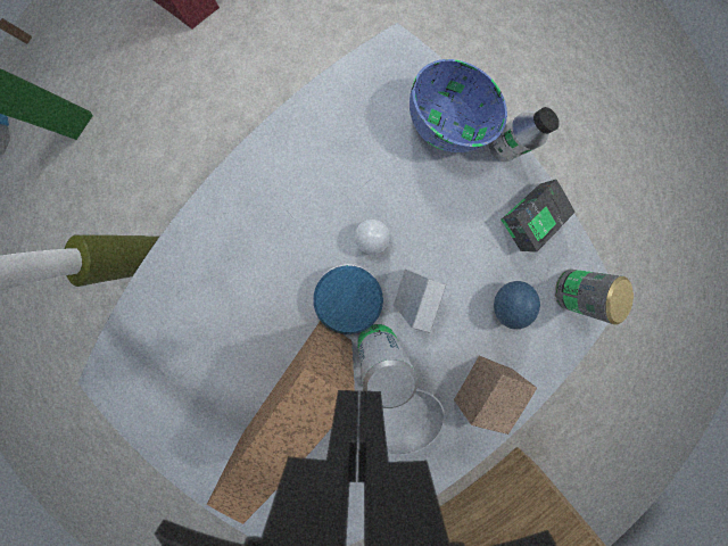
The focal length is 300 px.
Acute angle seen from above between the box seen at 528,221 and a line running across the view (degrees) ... 39
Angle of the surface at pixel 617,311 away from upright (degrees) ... 89
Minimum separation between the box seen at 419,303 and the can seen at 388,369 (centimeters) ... 2.9
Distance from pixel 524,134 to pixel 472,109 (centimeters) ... 10.9
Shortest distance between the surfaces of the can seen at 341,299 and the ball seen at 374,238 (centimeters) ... 1.8
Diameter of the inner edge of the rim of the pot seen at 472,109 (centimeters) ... 12.0
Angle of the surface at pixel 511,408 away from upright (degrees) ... 90
